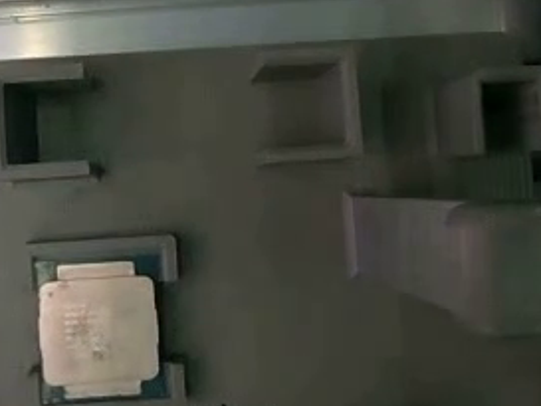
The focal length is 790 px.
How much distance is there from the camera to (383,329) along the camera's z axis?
12.42 inches

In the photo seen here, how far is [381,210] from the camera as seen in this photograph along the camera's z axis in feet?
0.871

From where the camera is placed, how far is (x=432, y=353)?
0.319 meters

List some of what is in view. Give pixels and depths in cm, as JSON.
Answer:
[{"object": "cpu", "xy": [102, 327], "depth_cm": 28.6}]

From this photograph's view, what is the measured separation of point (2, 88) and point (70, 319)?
3.45 inches

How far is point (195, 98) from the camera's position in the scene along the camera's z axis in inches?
11.88

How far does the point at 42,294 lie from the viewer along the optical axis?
282 mm

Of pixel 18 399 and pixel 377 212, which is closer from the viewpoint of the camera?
pixel 377 212

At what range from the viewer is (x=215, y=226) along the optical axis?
0.999ft

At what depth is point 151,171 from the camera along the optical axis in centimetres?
30.0

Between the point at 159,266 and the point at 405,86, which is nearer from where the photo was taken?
the point at 159,266

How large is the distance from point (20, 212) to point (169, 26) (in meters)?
0.093

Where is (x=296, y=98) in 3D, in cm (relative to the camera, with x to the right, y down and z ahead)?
(1.0, -4.1, 30.7)

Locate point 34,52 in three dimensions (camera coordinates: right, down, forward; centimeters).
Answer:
(-9.3, -5.9, 29.9)

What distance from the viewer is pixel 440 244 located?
0.629 ft

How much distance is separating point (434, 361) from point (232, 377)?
7.9 centimetres

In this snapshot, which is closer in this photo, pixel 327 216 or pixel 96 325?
pixel 96 325

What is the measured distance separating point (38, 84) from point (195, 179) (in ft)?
0.234
